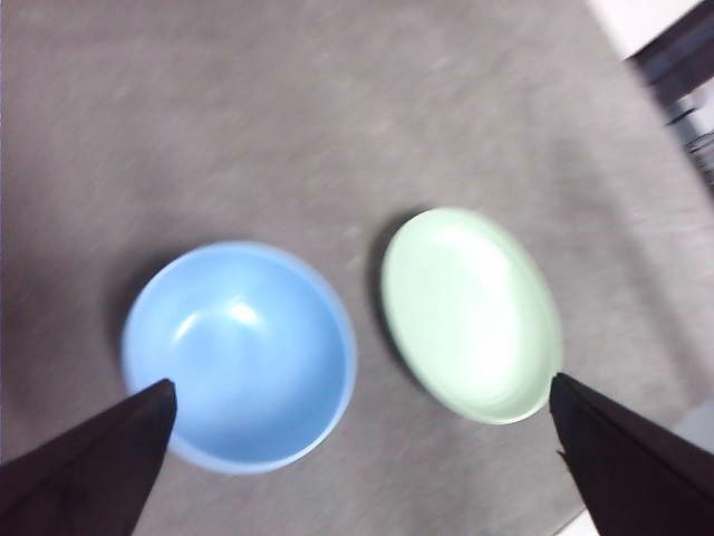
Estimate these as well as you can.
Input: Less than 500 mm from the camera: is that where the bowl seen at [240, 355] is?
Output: yep
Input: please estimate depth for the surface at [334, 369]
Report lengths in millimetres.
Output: 353
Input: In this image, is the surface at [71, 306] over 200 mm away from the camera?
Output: yep
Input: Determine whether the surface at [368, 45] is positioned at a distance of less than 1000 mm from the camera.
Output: yep
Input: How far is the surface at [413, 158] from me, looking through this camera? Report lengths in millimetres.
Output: 529
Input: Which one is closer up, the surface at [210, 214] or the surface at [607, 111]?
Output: surface at [210, 214]
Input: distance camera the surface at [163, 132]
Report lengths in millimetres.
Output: 388
